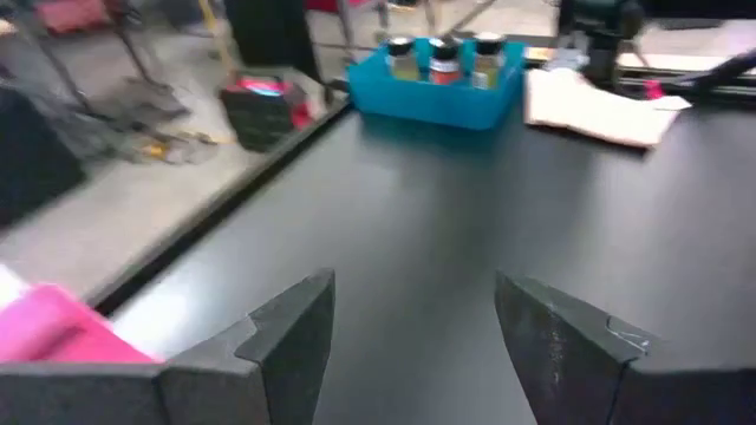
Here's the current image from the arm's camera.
the pink cloth at pixel (53, 331) forward separation from the gripper tips along the approach axis = 0.20 m
finger alignment to the pink cloth at pixel (53, 331) = left 0.32 m / down 0.17 m
